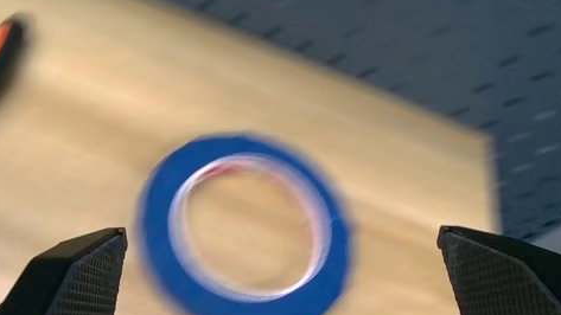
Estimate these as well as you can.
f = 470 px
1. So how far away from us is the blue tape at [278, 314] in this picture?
9.0 inches
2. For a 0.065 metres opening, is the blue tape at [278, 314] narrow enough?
Nope
